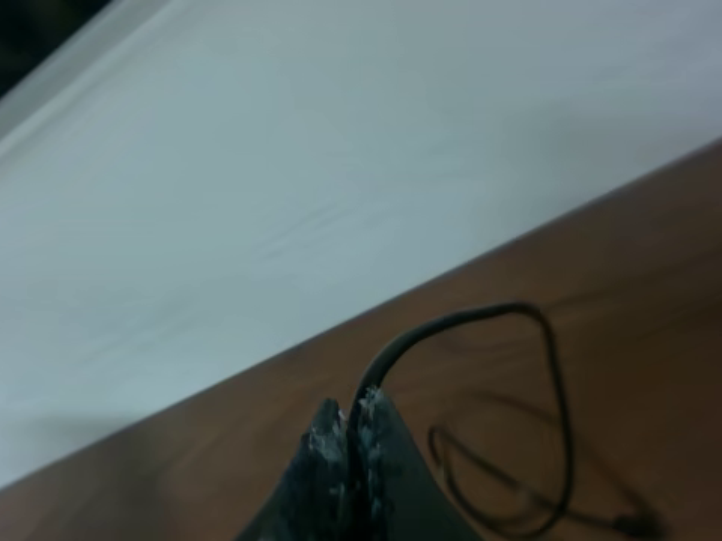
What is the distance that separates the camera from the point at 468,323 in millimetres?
502

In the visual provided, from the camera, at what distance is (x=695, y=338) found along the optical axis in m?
0.39

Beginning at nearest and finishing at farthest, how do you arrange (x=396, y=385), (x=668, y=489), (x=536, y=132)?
(x=668, y=489), (x=536, y=132), (x=396, y=385)

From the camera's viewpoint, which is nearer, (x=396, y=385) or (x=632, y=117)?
(x=632, y=117)

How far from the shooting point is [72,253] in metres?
0.45

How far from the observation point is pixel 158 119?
14.61 inches

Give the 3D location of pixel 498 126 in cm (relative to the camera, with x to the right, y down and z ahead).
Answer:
(11.7, -12.3, 41.9)

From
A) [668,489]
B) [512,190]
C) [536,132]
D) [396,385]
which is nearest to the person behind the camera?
[668,489]

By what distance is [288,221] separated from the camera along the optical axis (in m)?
0.46

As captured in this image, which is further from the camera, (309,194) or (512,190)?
(512,190)

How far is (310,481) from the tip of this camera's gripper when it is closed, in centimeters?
2.9

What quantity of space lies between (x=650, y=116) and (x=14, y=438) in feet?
2.86

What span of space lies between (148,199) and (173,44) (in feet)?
0.46

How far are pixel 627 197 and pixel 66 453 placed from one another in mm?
829

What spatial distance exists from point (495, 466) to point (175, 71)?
15.81 inches

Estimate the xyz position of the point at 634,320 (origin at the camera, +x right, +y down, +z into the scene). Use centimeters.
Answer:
(23.2, 4.3, 42.3)

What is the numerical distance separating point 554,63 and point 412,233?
194 mm

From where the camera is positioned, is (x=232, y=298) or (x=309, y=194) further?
(x=232, y=298)

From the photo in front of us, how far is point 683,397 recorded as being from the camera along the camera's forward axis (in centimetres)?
37.4

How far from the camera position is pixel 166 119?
372 millimetres

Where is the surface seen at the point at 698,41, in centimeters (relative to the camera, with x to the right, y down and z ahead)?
(26.5, -18.1, 38.9)

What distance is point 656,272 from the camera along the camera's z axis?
0.44 meters

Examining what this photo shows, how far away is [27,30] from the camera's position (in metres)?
0.38

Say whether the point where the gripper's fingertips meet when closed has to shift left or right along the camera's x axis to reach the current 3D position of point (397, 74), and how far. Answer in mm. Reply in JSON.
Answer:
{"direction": "right", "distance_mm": 32}

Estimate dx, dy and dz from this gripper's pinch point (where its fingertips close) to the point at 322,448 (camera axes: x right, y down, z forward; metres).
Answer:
(-0.002, -0.006, -0.018)

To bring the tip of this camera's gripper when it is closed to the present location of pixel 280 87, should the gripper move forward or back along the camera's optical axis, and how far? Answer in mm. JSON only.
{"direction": "forward", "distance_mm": 272}

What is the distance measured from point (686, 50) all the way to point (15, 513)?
1.00 metres
